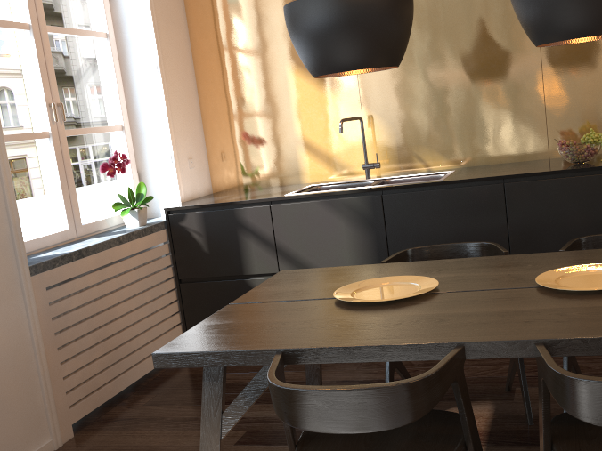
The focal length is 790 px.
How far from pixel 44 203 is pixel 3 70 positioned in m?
29.5

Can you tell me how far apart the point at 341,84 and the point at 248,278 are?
1.32 meters

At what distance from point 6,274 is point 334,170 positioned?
2.20 metres

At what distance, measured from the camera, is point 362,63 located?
7.82 ft

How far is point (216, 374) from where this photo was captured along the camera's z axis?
230cm

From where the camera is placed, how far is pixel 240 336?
2327 millimetres

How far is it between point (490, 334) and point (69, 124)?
49.6 metres

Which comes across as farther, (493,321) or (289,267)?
(289,267)

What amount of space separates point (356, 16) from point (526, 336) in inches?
41.1

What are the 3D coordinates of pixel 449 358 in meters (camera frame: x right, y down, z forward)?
(0.36, 0.32, 1.90)

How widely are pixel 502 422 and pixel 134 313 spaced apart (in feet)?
6.64

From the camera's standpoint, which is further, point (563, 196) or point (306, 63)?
point (563, 196)

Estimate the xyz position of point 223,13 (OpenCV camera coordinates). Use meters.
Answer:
(-0.48, -1.32, 4.96)

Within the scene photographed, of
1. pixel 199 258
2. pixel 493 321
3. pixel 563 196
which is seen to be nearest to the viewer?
pixel 493 321

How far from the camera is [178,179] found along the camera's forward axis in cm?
473

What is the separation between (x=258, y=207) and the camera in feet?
14.2

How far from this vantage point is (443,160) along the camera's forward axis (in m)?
4.67

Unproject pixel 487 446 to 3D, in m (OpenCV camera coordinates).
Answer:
(0.70, 0.83, 2.90)

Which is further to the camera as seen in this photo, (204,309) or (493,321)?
(204,309)

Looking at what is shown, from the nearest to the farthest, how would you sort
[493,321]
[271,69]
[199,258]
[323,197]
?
[493,321]
[323,197]
[199,258]
[271,69]

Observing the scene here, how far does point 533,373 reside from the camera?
3586mm

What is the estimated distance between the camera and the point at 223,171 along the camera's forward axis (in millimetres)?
5140

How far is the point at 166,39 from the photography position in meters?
4.78
